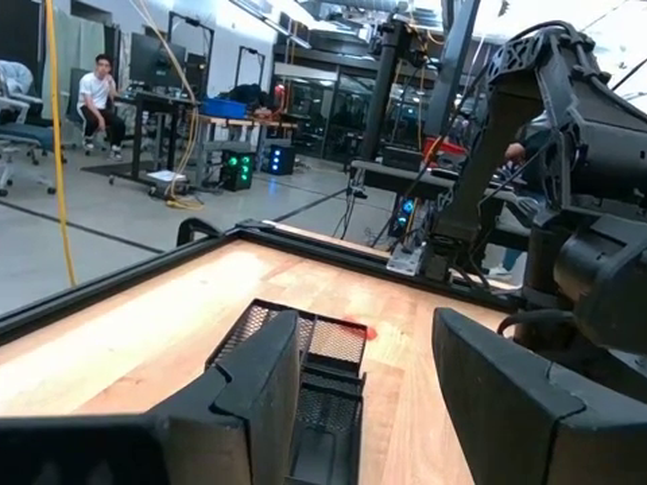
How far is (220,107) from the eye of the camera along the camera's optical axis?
4.443m

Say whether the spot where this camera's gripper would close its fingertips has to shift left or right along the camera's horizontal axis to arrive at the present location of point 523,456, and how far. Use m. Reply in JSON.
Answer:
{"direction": "right", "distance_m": 0.020}

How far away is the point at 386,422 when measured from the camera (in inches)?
15.27

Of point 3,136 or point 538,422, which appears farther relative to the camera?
point 3,136

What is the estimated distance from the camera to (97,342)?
0.416 metres

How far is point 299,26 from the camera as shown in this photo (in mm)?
5099

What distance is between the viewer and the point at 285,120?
17.170ft

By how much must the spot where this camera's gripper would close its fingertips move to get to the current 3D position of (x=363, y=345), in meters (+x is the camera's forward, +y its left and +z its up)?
(0.351, -0.031, -0.089)

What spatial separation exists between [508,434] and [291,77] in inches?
214.57

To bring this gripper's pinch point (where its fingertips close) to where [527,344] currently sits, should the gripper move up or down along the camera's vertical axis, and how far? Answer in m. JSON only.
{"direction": "down", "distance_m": 0.063}

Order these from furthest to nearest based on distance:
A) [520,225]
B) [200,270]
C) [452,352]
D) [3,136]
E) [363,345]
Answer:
[3,136] → [520,225] → [200,270] → [363,345] → [452,352]

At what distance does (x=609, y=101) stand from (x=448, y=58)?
962 millimetres

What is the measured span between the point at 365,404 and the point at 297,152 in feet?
16.612

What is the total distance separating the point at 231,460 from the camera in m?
0.052

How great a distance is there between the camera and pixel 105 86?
4218mm

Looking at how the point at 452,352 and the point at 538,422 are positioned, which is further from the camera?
the point at 452,352

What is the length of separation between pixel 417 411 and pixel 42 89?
15.124ft

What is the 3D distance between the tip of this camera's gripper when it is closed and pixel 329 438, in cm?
28.3

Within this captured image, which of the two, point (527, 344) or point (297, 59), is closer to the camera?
point (527, 344)

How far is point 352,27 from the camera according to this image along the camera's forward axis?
5.043 m

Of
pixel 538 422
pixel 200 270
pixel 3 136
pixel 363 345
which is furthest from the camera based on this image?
pixel 3 136

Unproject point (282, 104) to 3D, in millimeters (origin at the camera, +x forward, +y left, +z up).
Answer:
(5074, 476, 1601)

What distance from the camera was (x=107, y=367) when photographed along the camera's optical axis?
384mm

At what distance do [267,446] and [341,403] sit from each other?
30.4 cm

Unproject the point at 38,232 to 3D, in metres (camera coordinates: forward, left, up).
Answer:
(2.827, 1.856, 0.065)

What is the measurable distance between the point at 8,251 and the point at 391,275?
8.487 feet

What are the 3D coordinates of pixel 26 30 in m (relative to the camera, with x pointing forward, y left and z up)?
(3.879, 2.650, 1.893)
